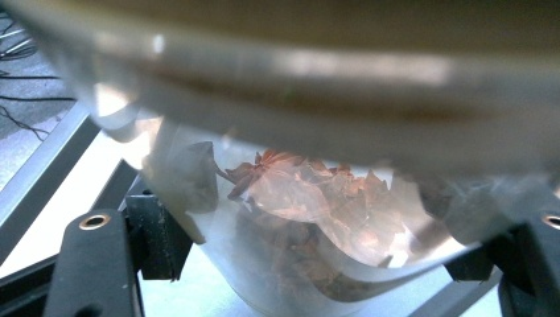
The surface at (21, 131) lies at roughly 1.150 metres from the camera.
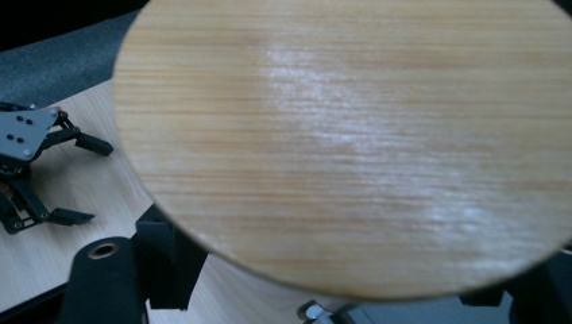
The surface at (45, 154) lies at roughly 0.388 metres from the camera.
